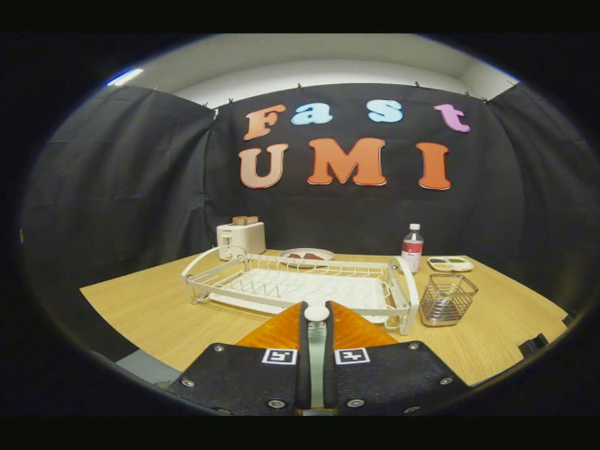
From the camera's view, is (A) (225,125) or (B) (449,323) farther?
(A) (225,125)

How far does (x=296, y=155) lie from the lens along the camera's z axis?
92.0 centimetres

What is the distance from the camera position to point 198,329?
27.3 centimetres

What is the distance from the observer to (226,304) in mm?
385

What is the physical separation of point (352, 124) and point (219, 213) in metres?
0.870

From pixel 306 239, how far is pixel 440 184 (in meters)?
0.668

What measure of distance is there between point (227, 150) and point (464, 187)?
1.240 metres

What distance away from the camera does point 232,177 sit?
3.460 feet

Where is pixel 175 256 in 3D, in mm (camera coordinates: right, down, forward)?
(-684, 190, 965)

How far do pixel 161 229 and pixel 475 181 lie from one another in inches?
60.90

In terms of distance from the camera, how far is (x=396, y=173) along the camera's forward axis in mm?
771

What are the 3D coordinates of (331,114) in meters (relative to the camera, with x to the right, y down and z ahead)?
(0.145, -0.614, 0.847)

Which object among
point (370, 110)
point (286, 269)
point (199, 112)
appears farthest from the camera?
point (199, 112)

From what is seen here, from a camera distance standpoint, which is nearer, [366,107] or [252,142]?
[366,107]

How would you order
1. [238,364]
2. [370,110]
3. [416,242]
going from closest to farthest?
1. [238,364]
2. [416,242]
3. [370,110]

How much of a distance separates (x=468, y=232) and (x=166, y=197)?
4.823 ft

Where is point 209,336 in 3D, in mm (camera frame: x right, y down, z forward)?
(-148, 201, 256)

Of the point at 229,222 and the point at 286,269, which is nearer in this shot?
the point at 286,269

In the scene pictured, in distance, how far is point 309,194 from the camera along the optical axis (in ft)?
2.992

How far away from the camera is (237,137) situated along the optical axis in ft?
3.403

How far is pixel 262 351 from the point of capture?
6.9 centimetres

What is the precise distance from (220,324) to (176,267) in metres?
0.439

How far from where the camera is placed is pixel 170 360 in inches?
6.69
